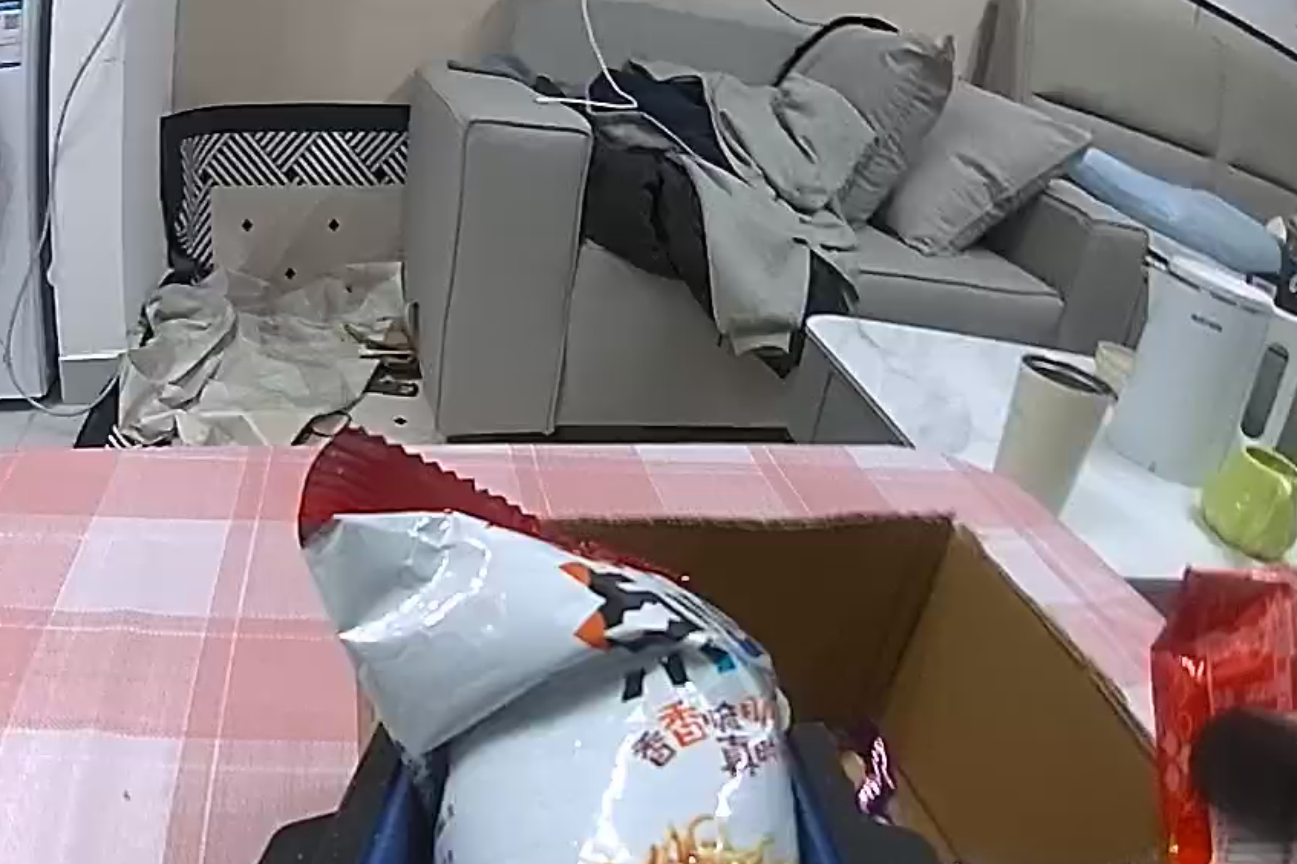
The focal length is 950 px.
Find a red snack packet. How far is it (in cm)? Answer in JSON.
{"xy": [1244, 634], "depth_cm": 14.2}
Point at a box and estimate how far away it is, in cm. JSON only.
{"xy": [896, 627], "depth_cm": 38.9}
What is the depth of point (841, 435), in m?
1.443
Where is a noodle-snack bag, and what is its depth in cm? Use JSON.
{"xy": [597, 725], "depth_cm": 10.4}
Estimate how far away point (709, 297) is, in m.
1.723
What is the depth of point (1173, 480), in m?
1.119
